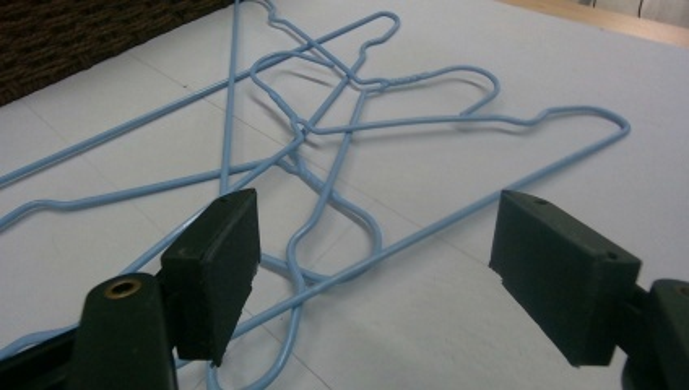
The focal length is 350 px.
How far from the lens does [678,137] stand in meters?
0.234

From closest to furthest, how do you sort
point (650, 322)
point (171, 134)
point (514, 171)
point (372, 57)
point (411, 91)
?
point (650, 322), point (514, 171), point (171, 134), point (411, 91), point (372, 57)

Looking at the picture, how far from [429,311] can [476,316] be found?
0.84 inches

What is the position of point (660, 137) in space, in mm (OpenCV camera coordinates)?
(212, -38, 235)

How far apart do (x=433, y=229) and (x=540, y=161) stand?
0.302 ft

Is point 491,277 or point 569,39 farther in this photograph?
point 569,39

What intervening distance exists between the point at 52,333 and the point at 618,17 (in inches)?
21.82

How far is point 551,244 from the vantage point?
7.6 centimetres

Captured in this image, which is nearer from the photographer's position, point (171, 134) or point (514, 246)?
point (514, 246)

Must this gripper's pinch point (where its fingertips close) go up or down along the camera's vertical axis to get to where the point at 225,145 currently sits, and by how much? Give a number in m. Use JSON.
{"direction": "up", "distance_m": 0.040}

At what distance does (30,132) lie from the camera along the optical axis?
25.5cm

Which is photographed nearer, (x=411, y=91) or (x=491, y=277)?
(x=491, y=277)

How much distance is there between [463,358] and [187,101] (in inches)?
10.03

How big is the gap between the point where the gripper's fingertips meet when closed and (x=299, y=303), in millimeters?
77

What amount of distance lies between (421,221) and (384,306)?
0.177 ft

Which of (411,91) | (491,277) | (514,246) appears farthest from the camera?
(411,91)

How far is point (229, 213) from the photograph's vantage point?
8.3 centimetres

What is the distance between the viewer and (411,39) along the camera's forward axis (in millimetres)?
326

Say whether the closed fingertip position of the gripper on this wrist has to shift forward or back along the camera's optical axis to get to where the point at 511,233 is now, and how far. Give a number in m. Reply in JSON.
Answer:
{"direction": "back", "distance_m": 0.024}

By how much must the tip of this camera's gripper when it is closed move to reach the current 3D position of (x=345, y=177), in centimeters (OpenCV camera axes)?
(-0.8, -1.7, 10.7)

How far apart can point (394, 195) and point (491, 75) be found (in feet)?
0.488

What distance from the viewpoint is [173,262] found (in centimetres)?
6.5

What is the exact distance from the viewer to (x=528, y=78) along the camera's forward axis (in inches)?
11.12

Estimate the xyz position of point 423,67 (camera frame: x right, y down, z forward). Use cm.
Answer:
(6.7, -10.7, 29.6)

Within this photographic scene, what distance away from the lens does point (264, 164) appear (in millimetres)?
225

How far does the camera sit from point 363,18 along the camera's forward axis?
0.353m

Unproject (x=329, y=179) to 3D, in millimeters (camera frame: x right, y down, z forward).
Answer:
(-9, -9, 216)
